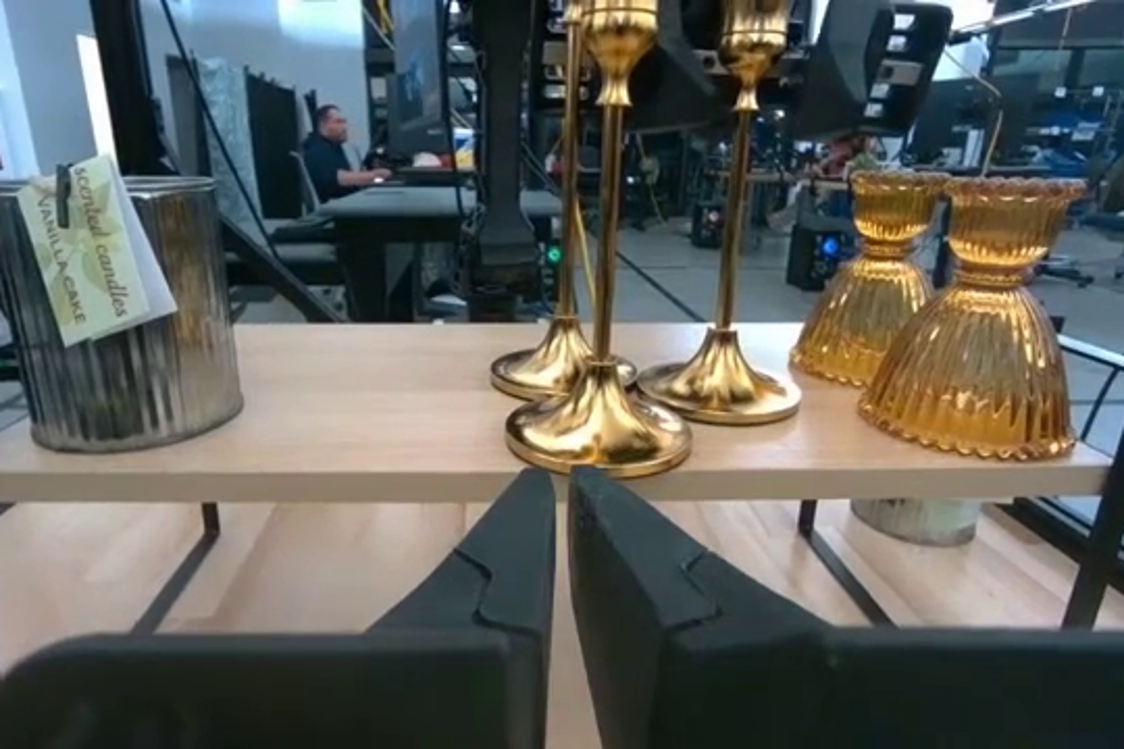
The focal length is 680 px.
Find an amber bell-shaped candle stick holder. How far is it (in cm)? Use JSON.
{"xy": [968, 388], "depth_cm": 23.7}
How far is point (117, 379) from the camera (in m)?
0.23
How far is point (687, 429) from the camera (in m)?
0.25
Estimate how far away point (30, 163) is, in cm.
436.1
